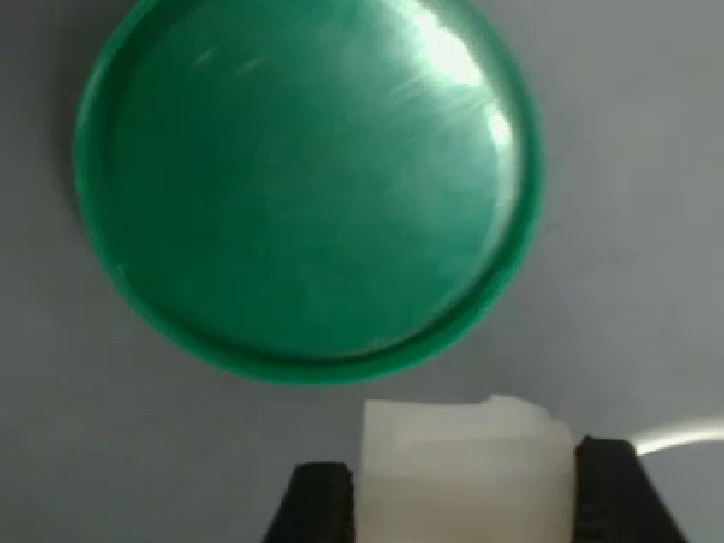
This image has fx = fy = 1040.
Q: Could you estimate how far point (x=199, y=173) is from the camera (inches)?
A: about 7.6 inches
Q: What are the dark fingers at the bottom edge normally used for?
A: They are normally used for gripping and holding objects.
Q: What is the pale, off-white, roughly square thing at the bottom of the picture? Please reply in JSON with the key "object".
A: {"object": "a pale, block-like item, possibly folded paper or cloth"}
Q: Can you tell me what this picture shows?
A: A round green lid or shallow dish lies on a grey surface, while a pale, block-like item sits between two dark gripper fingers at the bottom.
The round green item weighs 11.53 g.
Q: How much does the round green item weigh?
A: The round green item weighs 11.53 g.
